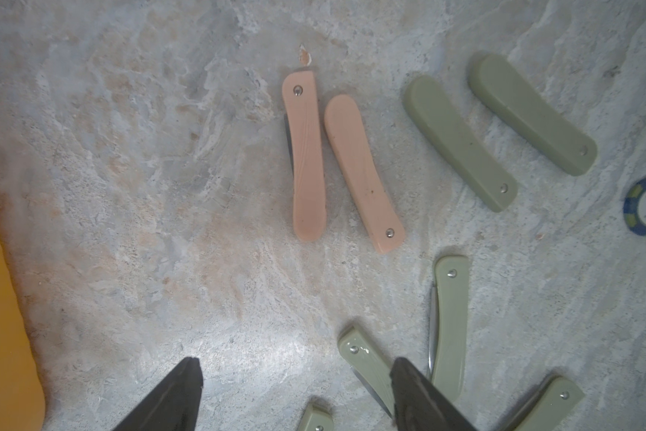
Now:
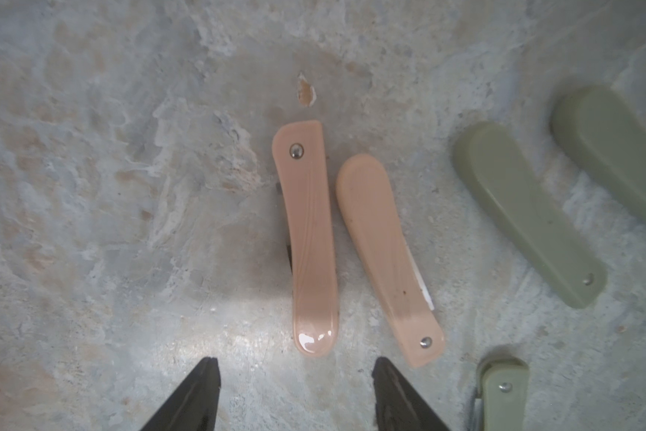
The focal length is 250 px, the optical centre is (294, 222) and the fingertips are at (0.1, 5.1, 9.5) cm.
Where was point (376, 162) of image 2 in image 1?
[351, 100]
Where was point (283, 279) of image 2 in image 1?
[287, 187]
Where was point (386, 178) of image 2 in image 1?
[359, 115]
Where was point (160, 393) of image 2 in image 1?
[192, 275]
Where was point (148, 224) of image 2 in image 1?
[195, 142]
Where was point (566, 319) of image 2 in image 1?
[496, 226]
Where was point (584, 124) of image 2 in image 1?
[485, 77]
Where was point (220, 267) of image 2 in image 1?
[242, 176]
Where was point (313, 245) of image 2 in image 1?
[308, 155]
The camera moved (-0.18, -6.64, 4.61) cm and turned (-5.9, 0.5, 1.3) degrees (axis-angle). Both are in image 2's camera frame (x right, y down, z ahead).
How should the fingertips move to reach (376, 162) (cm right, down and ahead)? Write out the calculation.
In image 1: (351, 100)
Lens distortion: small, but non-square pixels can throw off triangulation
Estimated depth ≈ 10.6 cm
Right of the camera = (x − centre x) × depth ÷ focal length = (376 − 294) × 10.6 ÷ 250 = 3.5 cm
Down from the camera = (y − centre y) × depth ÷ focal length = (162 − 222) × 10.6 ÷ 250 = -2.5 cm
From the fingertips = (right, down, depth) − fingertips = (3.5, -2.5, 10.6) − (0.1, 5.1, 9.5) = (3.4, -7.6, 1.1) cm
Would closing now pinch that exact spot? no
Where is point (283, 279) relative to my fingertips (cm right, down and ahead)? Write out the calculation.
In image 1: (287, 187)
Lens distortion: small
Corrected for the turn = (287, 187) rotated by (5.9, -0.5, -1.3) degrees = (284, 160)
Disparity in y = 160 − 279 = -119 px
Pixels from centre = 160 − 222 = -62 px
Depth = (focal length × move down − pixels from centre × move ahead) ÷ disparity = (250 × (-6.64) − (-62) × 4.61) ÷ (-119) = (-1660 − (-285.82)) ÷ (-119) = -1374.18 ÷ (-119) = 11.5 cm
Right of the camera = (x − centre x) × depth ÷ focal length = (283 − 294) × 11.5 ÷ 250 = -0.5 cm
Down from the camera = (y − centre y) × depth ÷ focal length = (279 − 222) × 11.5 ÷ 250 = 2.6 cm
From the fingertips = (right, down, depth) − fingertips = (-0.5, 2.6, 11.5) − (0.1, 5.1, 9.5) = (-0.6, -2.5, 2.0) cm
Would closing now pinch that exact spot? no
